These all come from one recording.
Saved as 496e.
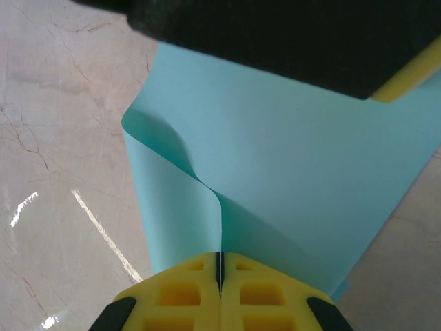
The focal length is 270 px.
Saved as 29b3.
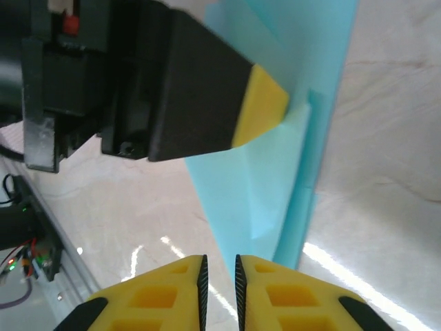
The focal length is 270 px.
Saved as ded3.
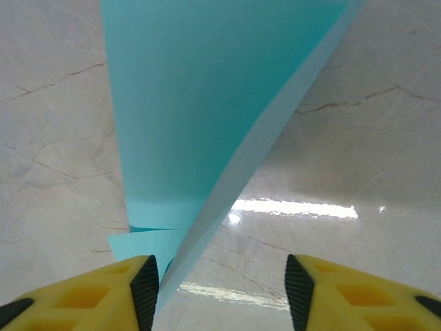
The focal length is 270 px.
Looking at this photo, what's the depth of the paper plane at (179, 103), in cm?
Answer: It's 11.7 centimetres away.
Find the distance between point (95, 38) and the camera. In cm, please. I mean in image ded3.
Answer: Close to 12.0 centimetres.
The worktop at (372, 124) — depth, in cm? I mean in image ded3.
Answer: About 10.1 centimetres.
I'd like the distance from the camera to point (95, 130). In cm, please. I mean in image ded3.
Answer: Around 13.7 centimetres.
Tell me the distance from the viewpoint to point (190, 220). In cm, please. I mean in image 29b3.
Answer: About 19.4 centimetres.
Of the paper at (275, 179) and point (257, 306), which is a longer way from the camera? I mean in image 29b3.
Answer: The more distant is the paper at (275, 179).
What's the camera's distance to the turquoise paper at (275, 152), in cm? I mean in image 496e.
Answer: Maybe 8.6 centimetres.
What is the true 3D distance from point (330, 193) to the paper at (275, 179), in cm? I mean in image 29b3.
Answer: Straight line: 2.9 centimetres.
